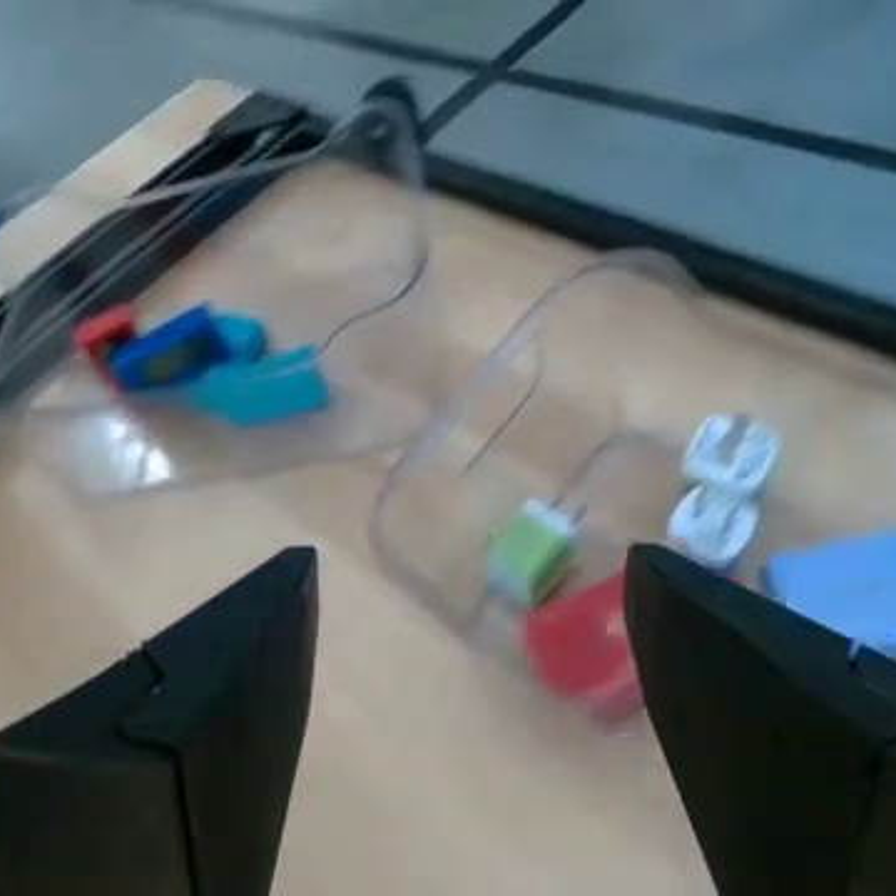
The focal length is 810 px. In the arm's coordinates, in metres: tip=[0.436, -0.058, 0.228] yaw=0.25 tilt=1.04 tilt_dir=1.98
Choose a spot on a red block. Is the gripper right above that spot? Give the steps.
Red block: at (576, 638)
Where the gripper would land: (604, 883)
Error right in the picture ~ 0.003 m
Error up in the picture ~ 0.084 m
Picture right, in the arm's axes = (cos(yaw), sin(yaw)) = (cos(0.25), sin(0.25)) = (0.969, 0.247)
Picture up, in the arm's axes = (-sin(yaw), cos(yaw)) = (-0.247, 0.969)
Move = error right * picture right + error up * picture up = 0.003 * (0.969, 0.247) + 0.084 * (-0.247, 0.969) = (-0.018, 0.082) m
New position = tip + move = (0.436, -0.058) + (-0.018, 0.082) = (0.418, 0.024) m
Distance to move = sqrt((-0.018)**2 + 0.082**2) = 0.084 m
Lined up (within 0.02 m)? 0.084 >= 0.02, so no
